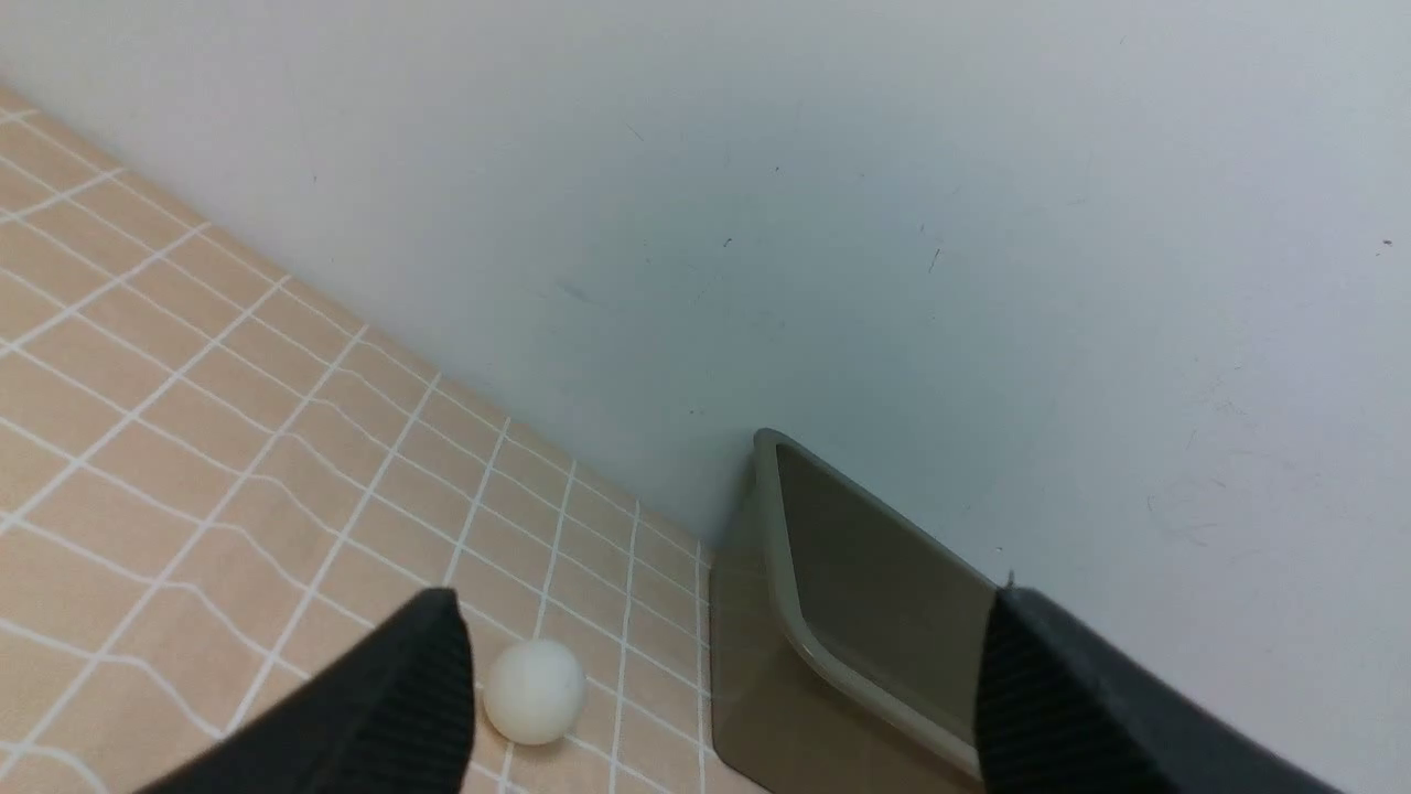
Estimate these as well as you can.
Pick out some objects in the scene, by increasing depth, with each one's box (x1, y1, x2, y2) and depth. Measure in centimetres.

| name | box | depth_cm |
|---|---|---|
| white ball | [484, 640, 586, 745] | 37.5 |
| gray storage bin | [709, 429, 995, 794] | 65.7 |

